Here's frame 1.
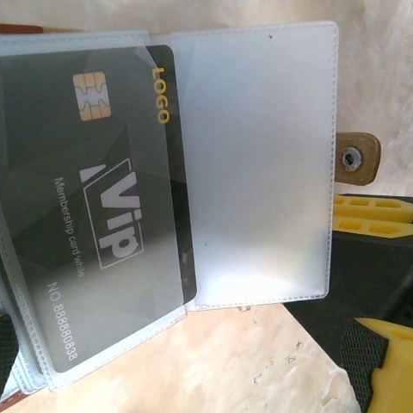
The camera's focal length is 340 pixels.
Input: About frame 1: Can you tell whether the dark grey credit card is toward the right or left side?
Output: left
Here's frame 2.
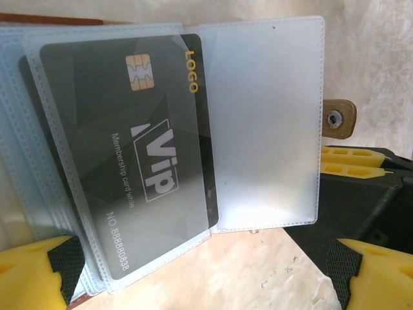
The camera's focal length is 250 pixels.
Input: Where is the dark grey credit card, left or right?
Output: left
